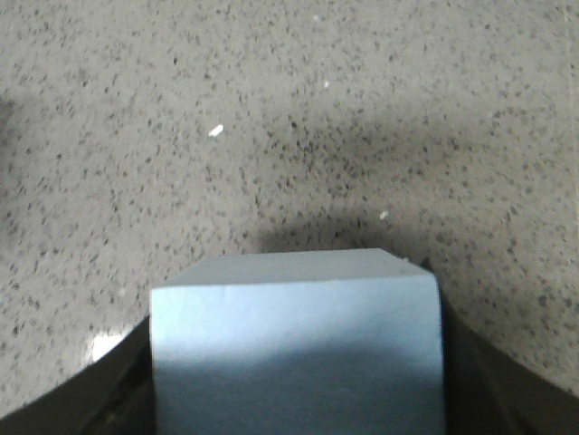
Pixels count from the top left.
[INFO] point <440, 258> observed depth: 18.7 centimetres
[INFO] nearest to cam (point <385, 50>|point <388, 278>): point <388, 278>
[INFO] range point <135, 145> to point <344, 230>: 9.9 centimetres
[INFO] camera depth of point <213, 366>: 8.8 centimetres
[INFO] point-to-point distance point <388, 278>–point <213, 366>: 3.9 centimetres
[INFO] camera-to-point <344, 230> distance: 19.0 centimetres
